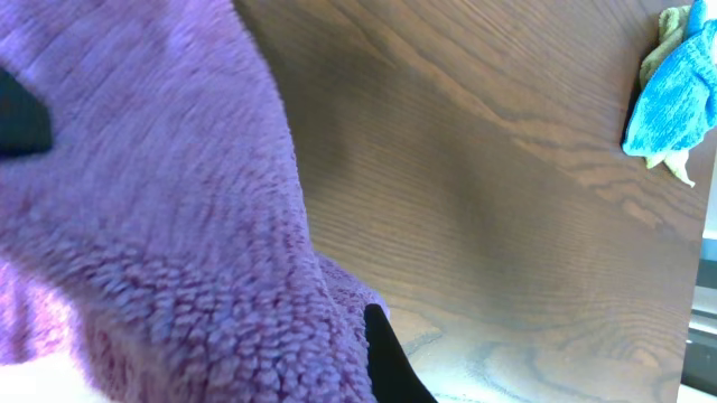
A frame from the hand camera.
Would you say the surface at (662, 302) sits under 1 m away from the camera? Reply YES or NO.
YES
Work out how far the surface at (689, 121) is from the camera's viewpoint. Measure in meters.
0.416 m
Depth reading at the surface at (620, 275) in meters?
0.444 m
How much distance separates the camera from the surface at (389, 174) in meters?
0.264 m
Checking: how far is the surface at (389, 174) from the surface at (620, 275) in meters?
0.369 m
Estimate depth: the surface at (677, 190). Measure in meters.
0.520 m
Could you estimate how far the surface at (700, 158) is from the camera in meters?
0.558 m
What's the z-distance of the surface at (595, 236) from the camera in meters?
0.411 m
